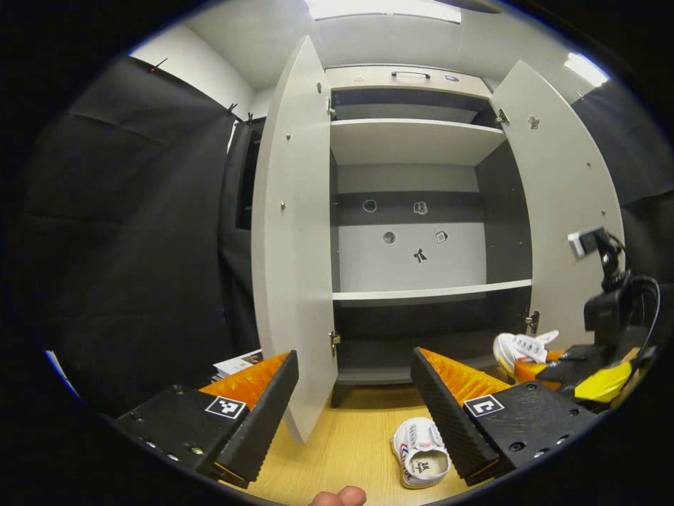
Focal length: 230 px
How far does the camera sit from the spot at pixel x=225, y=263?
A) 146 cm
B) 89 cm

B

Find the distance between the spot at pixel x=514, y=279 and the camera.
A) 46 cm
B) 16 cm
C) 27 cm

A

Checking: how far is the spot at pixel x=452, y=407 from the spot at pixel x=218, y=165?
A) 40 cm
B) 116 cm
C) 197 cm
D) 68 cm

B

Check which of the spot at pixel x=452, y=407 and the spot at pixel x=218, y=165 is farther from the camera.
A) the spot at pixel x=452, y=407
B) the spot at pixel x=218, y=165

B

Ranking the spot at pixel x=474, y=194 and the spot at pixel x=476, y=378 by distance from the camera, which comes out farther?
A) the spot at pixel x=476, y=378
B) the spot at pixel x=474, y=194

B

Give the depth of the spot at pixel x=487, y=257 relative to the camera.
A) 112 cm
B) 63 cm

B

